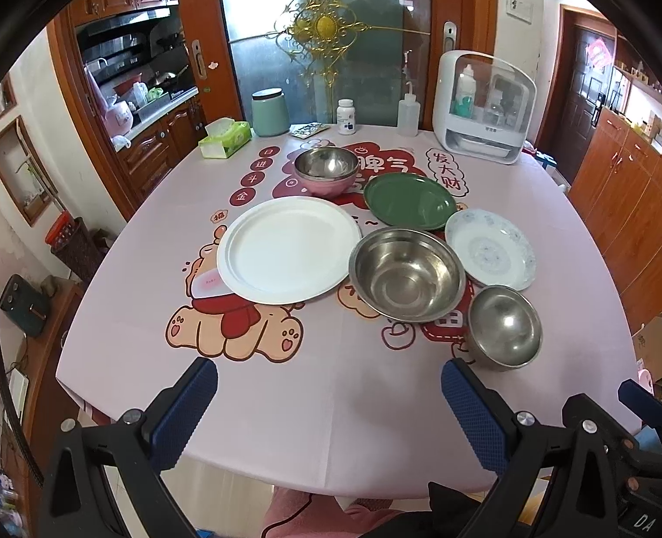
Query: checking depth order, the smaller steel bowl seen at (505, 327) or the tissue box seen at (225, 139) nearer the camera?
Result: The smaller steel bowl
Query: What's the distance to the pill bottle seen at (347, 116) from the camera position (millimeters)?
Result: 651 millimeters
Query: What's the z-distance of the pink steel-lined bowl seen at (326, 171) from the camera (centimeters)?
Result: 50 centimeters
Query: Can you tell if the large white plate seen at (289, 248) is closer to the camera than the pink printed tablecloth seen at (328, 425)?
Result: No
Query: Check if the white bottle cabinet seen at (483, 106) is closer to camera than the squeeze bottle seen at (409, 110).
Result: Yes
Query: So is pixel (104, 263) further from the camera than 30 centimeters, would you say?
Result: Yes
